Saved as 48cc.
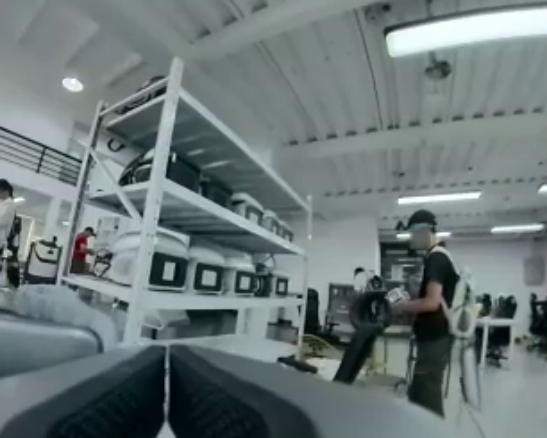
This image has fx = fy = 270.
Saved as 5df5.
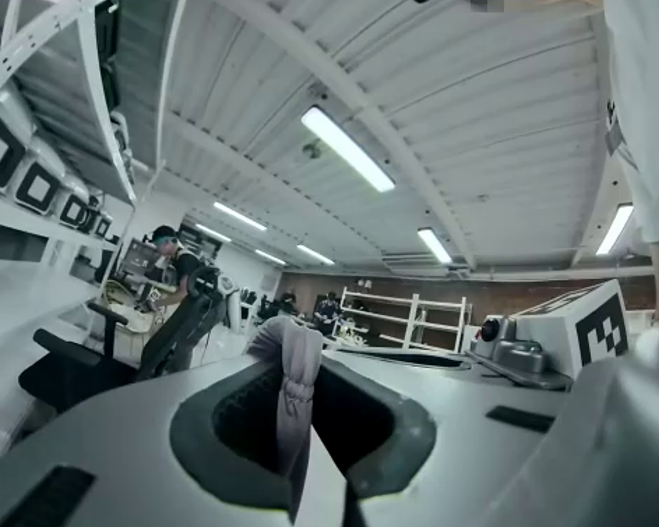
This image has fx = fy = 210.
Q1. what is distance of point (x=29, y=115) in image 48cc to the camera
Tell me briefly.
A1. Approximately 4.11 m.

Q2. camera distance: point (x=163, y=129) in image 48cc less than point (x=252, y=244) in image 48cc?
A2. Yes.

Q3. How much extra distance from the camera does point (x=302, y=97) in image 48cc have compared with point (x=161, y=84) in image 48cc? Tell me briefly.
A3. The gap is 1.66 m.

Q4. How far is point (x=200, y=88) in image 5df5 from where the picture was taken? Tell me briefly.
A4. Depth: 1.60 m.

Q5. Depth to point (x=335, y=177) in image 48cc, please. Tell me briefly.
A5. 4.65 m.

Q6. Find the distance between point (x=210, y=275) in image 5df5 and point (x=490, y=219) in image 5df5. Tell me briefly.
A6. The distance is about 3.46 m.

